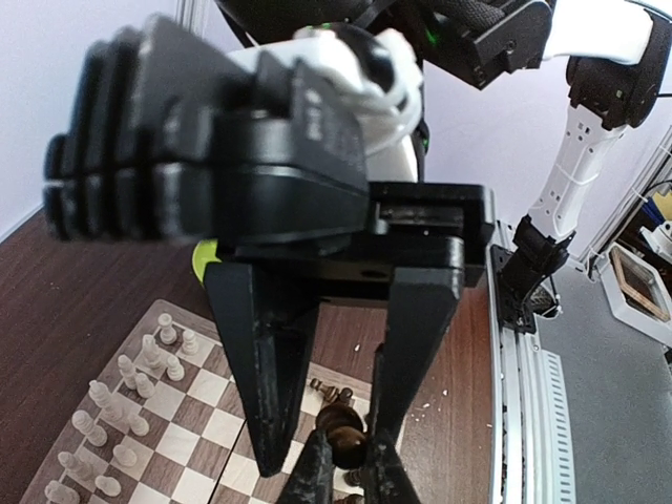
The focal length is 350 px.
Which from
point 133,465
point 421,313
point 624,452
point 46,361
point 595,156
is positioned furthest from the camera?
point 624,452

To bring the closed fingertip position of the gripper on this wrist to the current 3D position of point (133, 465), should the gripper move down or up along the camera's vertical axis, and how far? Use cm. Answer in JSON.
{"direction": "down", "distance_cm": 11.2}

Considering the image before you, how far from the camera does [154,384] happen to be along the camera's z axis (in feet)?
0.91

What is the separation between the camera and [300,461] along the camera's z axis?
0.07 meters

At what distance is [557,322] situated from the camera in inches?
20.69

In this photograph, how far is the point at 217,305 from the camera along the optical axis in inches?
4.30

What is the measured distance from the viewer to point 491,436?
0.35 meters

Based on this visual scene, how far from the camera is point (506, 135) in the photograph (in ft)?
1.98

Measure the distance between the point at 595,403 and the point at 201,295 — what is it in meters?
0.58

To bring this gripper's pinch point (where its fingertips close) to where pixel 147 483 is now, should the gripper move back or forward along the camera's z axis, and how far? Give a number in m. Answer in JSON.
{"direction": "forward", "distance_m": 0.121}

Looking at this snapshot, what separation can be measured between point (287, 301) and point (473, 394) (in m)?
0.34

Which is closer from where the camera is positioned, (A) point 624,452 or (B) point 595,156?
(B) point 595,156

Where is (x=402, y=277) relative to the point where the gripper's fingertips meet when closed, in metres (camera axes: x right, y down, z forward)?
(0.014, -0.049, 0.003)

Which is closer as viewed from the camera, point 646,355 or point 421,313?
point 421,313

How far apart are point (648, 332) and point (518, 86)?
1.940 ft

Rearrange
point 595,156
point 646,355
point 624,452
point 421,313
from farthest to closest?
point 646,355
point 624,452
point 595,156
point 421,313

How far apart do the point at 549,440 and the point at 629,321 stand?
0.42 meters

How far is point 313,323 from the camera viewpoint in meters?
0.16

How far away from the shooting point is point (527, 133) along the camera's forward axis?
58.8cm

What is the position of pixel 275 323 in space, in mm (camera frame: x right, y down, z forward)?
(-26, 23, 127)

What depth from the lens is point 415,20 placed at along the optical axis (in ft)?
0.45

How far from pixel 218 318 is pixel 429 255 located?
0.227 feet

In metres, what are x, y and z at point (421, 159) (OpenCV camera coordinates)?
(0.031, -0.042, 0.140)

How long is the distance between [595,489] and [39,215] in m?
0.87

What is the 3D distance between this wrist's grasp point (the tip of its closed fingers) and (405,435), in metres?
0.28

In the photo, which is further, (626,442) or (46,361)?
(626,442)

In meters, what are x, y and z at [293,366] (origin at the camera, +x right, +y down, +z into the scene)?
(-0.021, 0.043, 0.140)
